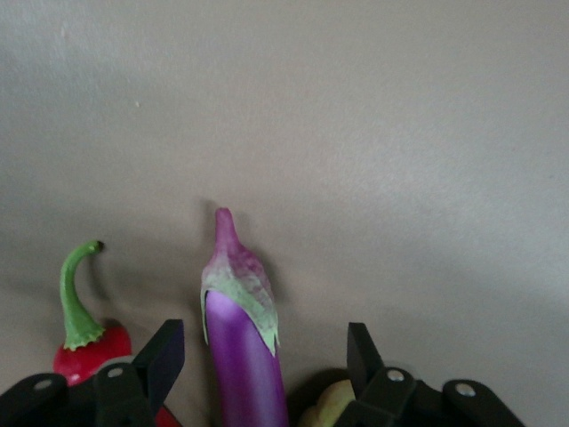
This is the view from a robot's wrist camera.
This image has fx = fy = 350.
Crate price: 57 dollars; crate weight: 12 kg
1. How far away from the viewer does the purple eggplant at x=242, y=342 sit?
6.3 inches.
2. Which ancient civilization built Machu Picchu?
The Inca built Machu Picchu.
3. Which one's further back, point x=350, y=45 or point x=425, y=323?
Point x=425, y=323.
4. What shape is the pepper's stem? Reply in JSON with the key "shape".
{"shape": "curved"}
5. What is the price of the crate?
57 dollars
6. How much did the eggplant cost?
The photo doesn't show what the eggplant cost.
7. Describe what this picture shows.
A purple eggplant, a red pepper with a green stem and a partly hidden yellowish object lie on a plain grey surface, with two black gripper fingers in front of them.
